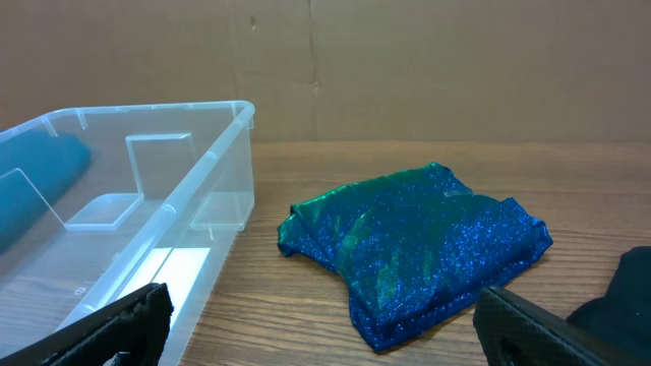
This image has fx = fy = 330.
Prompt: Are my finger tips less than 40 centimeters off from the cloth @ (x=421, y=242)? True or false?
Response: True.

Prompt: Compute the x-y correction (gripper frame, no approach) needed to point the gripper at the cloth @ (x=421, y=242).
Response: Right: 9.0 centimeters and down: 10.6 centimeters.

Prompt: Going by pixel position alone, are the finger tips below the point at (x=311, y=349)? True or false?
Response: False.

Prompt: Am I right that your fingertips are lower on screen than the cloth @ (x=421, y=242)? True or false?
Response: True.

